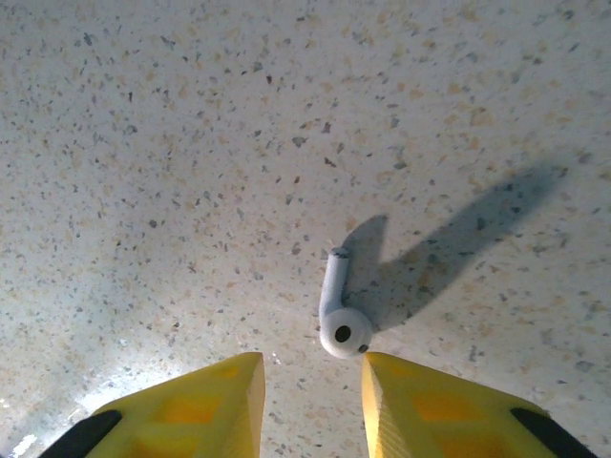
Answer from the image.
From the lens, pixel (2, 187) is about 185mm away.
From the look of it, pixel (270, 352) is 135mm from the camera.
In the real scene, pixel (278, 200) and pixel (234, 55) are separated by 48mm, point to point.
Looking through the camera, pixel (37, 89) is about 159mm away.
Measured in 3D, the distance from pixel (407, 261) to pixel (2, 187) is 199mm.
In this image, the depth of pixel (278, 200) is roughly 122mm.
Measured from the camera, pixel (234, 55) is 118mm away.
